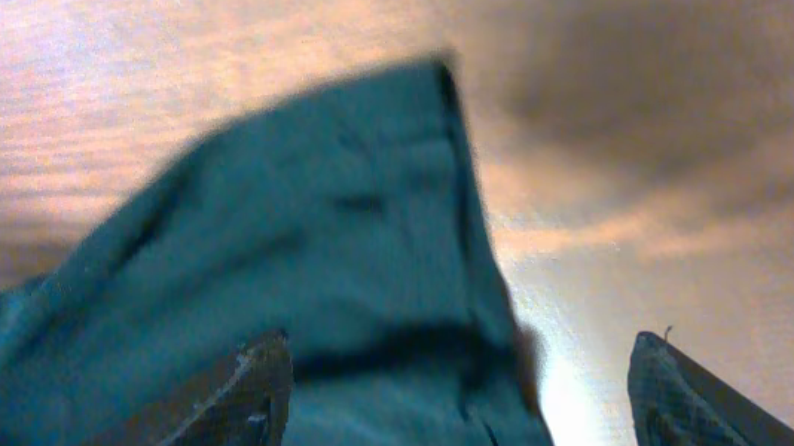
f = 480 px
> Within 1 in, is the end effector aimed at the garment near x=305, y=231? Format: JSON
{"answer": false}
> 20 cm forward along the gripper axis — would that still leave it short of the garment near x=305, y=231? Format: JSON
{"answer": false}
